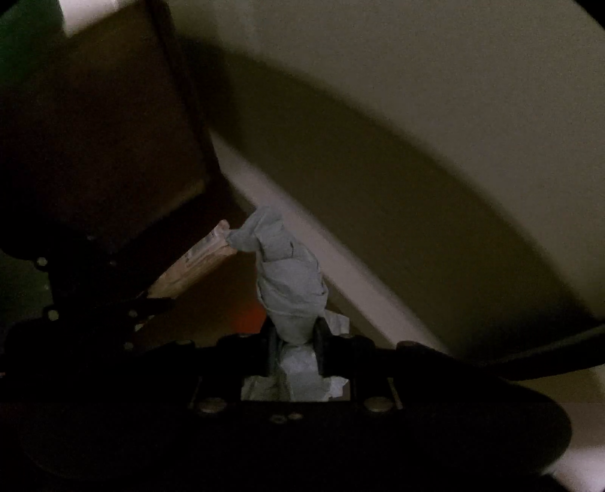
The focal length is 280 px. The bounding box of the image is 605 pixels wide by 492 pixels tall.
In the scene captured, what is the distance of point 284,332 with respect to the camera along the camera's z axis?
118 mm

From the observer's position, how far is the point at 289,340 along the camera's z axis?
119mm
